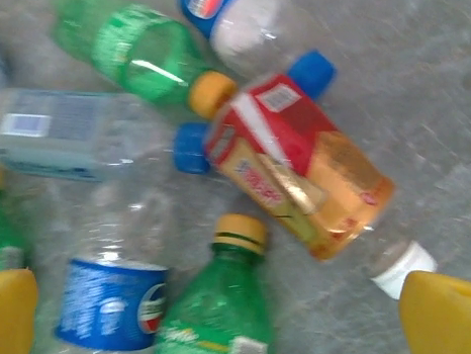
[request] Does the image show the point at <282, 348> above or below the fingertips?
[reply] Below
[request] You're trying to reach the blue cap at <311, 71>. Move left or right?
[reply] Right
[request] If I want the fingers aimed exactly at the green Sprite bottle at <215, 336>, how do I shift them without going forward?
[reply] Left 0.002 m, then down 0.090 m
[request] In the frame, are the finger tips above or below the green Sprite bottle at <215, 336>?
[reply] Above
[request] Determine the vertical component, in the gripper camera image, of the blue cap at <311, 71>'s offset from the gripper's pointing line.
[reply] Up 0.007 m
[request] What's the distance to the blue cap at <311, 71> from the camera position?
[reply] Approx. 0.236 m
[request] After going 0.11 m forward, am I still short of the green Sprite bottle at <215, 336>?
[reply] No
